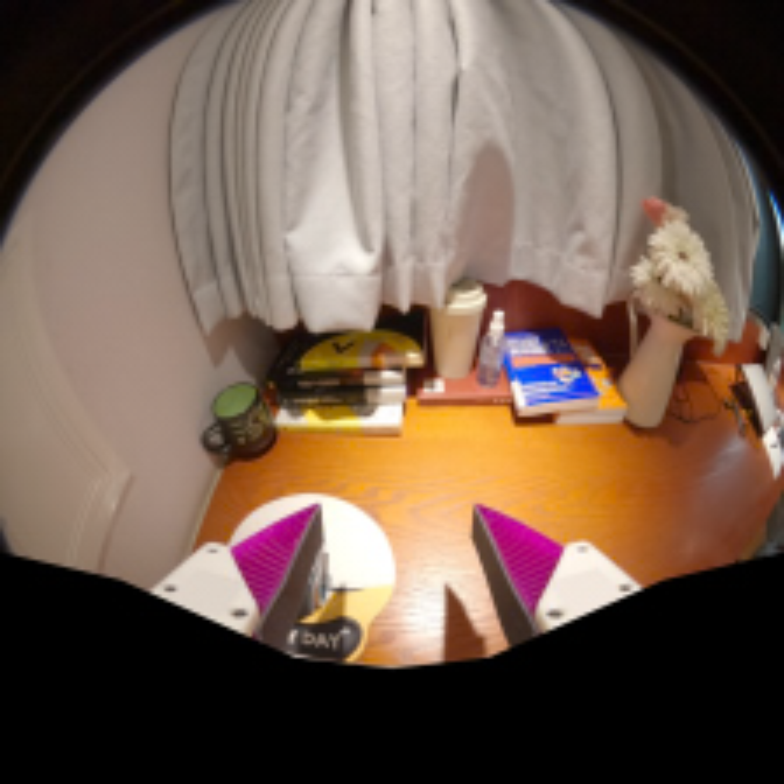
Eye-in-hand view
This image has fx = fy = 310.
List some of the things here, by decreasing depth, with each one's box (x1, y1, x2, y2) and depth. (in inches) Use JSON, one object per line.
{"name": "red book", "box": [416, 368, 511, 406], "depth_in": 20.4}
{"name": "black book", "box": [276, 385, 406, 410], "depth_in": 19.2}
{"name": "black book", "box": [270, 368, 406, 392], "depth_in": 19.0}
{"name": "blue book", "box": [504, 329, 602, 416], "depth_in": 19.0}
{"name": "yellow book", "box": [276, 402, 406, 434], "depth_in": 18.8}
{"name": "clear spray bottle", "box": [476, 312, 504, 388], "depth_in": 18.1}
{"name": "white travel cup", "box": [430, 280, 486, 378], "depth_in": 17.7}
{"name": "yellow book", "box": [556, 336, 626, 424], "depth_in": 16.8}
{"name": "green mug", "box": [203, 382, 276, 458], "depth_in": 16.3}
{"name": "white round placemat", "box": [228, 494, 396, 592], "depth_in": 13.4}

